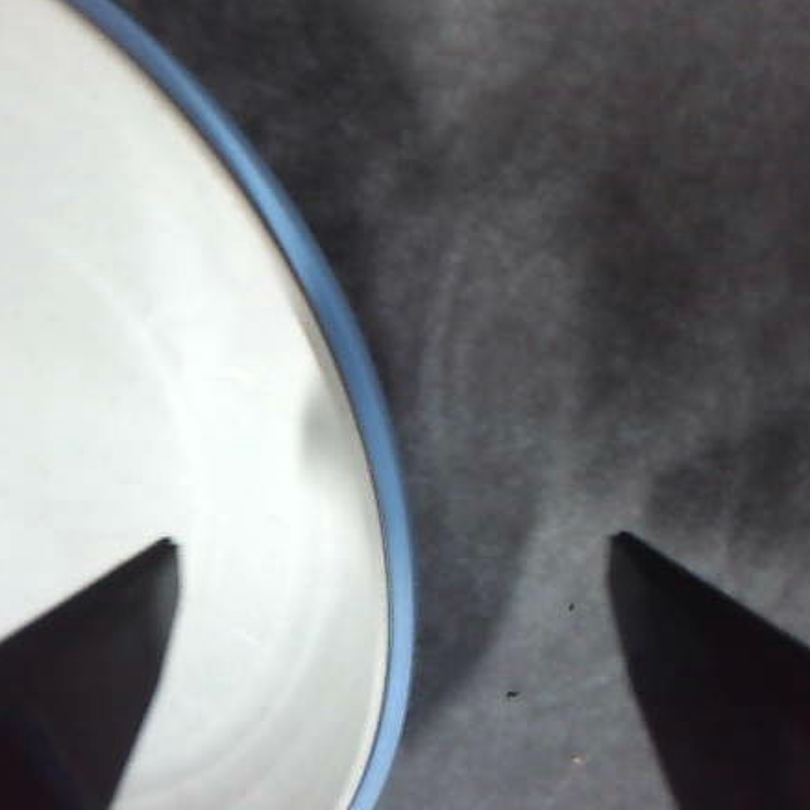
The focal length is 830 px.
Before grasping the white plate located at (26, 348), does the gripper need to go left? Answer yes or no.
yes

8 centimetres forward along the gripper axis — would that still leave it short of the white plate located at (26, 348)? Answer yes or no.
no

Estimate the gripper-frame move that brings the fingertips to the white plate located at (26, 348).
left by 6.7 centimetres, up by 2.0 centimetres, forward by 3.8 centimetres

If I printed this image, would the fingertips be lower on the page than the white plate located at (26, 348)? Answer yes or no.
yes

